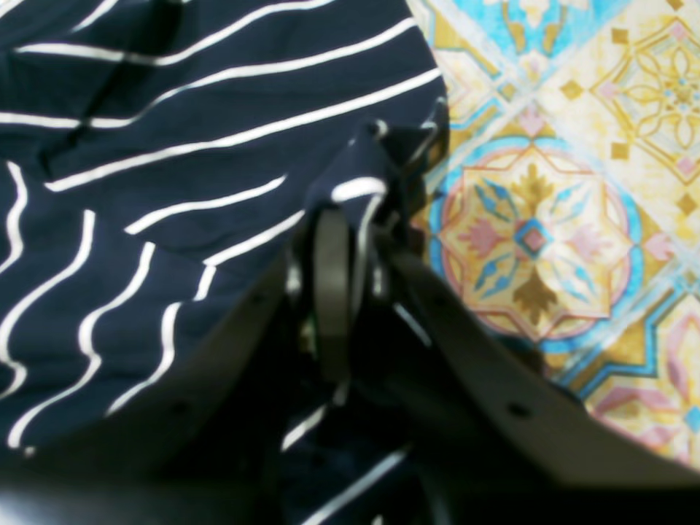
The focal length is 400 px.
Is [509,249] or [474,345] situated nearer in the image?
[474,345]

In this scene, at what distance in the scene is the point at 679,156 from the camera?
0.558 ft

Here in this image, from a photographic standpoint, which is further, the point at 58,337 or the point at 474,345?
the point at 58,337

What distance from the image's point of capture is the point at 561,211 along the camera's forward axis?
0.544 feet

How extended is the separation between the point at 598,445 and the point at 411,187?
12.8cm

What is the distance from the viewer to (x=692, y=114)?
17.3 centimetres

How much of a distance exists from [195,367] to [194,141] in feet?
0.373

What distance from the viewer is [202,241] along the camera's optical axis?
0.486 feet

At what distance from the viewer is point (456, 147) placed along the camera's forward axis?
0.557 feet

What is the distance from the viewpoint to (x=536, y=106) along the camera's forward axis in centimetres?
17.3

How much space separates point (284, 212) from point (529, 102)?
117 mm

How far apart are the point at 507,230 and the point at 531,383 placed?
0.113 meters

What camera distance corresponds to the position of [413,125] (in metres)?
0.156

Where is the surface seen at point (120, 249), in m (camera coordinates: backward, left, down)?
(-0.149, 0.086, -0.005)

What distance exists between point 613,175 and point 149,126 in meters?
0.190

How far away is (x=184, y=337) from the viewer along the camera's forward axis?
141 mm

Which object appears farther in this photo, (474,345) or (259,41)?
(259,41)

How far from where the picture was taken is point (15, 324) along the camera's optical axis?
0.460ft

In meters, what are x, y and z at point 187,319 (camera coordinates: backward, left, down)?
(-0.142, 0.058, 0.020)

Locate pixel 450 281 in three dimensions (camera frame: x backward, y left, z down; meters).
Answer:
(-0.161, -0.041, 0.008)
